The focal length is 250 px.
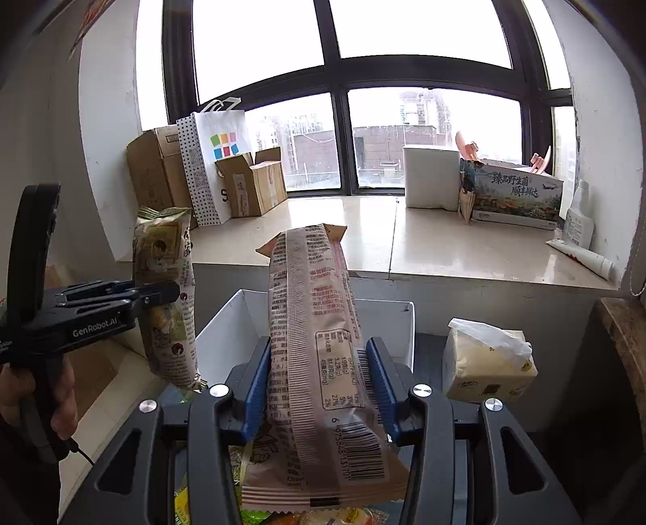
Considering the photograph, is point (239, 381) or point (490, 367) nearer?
point (239, 381)

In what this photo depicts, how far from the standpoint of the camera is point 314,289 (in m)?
0.130

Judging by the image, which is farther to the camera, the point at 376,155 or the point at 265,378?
the point at 376,155

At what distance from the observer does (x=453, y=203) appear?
0.615 m

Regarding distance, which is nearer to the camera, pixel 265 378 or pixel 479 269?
pixel 265 378

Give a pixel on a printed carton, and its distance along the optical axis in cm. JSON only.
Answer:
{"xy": [516, 194], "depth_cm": 47.2}

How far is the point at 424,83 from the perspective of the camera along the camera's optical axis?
1.912 feet

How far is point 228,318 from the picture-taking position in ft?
1.282

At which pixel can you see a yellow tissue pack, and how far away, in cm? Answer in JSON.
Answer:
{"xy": [484, 363], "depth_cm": 26.1}

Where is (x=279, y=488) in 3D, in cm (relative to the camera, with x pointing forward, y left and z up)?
(6.6, 1.4, -7.6)

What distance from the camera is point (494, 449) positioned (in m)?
0.042

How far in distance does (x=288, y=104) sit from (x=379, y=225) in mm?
643

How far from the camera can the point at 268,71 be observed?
0.725 meters

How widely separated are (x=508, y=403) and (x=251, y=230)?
0.704 metres

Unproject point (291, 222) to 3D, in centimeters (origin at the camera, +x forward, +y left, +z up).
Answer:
(67.8, 7.5, 16.0)

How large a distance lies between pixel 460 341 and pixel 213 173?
81.0cm

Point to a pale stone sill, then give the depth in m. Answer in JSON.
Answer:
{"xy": [424, 238], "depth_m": 0.489}

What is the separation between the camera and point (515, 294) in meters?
0.326

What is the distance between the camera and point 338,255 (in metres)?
0.154

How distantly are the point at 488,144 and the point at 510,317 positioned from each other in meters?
0.680

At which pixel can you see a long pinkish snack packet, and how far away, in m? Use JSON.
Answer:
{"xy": [318, 330], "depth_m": 0.111}
